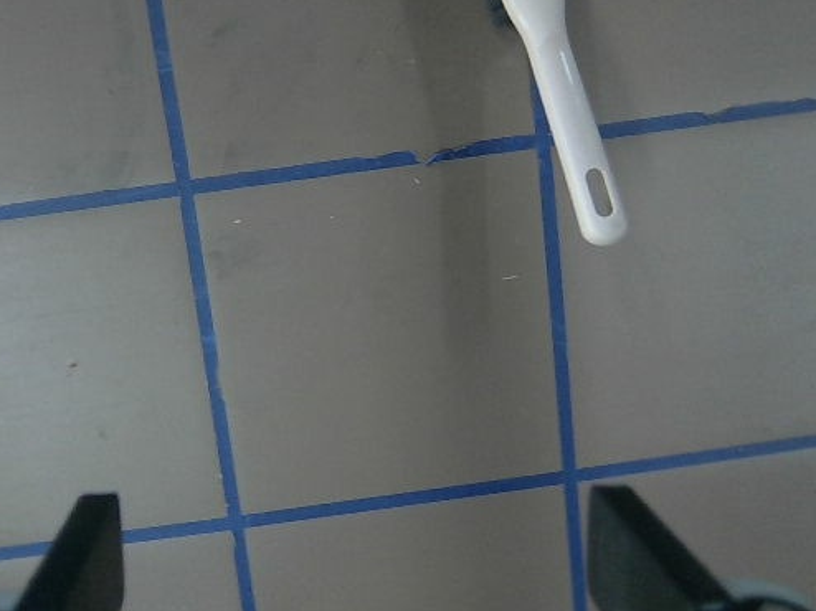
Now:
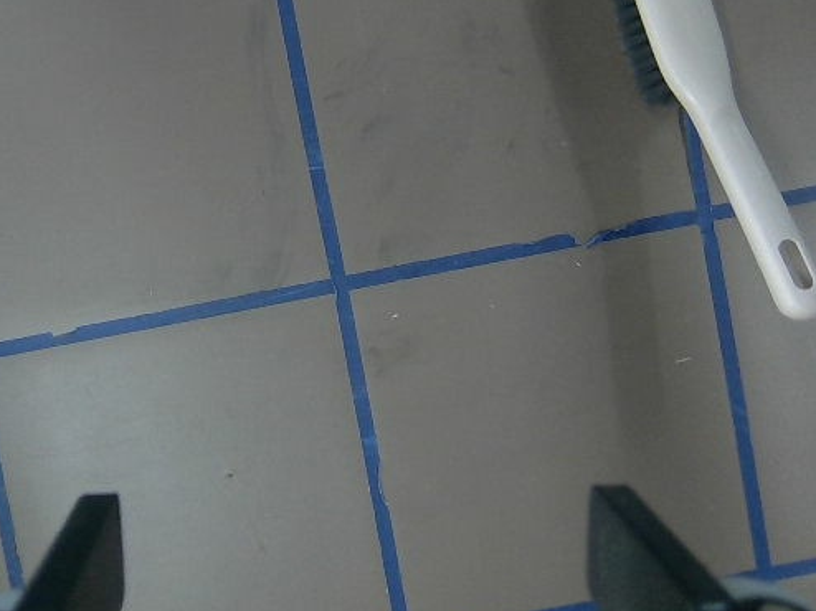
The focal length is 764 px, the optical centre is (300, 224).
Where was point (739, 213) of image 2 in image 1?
[557, 143]
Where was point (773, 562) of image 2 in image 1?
[578, 466]
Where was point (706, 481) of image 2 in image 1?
[521, 389]
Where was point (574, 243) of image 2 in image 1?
[414, 160]
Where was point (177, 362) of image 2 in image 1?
[22, 255]
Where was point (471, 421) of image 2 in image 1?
[306, 325]
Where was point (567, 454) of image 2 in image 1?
[394, 359]
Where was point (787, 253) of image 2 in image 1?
[592, 182]
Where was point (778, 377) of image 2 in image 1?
[598, 297]
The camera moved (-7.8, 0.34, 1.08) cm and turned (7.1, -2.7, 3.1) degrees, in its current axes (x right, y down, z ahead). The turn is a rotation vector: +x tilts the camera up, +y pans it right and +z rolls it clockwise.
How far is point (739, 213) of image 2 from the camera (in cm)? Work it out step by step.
Same point in image 1: (557, 143)
Lens distortion: small
With the camera's turn undone = (557, 143) rotated by (-7.1, 2.7, -3.1) degrees = (594, 222)
Disparity in x = 594 - 739 = -145 px
Pixels from centre = 594 - 300 = 294 px
Depth = (focal length * move right - pixels from centre * move ahead) / disparity = (764 * (-7.8) - 294 * 1.08) / (-145) = (-5959.2 - 317.52) / (-145) = -6276.72 / (-145) = 43.3 cm
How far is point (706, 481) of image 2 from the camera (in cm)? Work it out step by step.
Same point in image 1: (521, 389)
Lens distortion: small
With the camera's turn undone = (521, 389) rotated by (-7.1, 2.7, -3.1) degrees = (581, 481)
Disparity in x = 581 - 706 = -125 px
Pixels from centre = 581 - 300 = 281 px
Depth = (focal length * move right - pixels from centre * move ahead) / disparity = (764 * (-7.8) - 281 * 1.08) / (-125) = (-5959.2 - 303.48) / (-125) = -6262.68 / (-125) = 50.1 cm
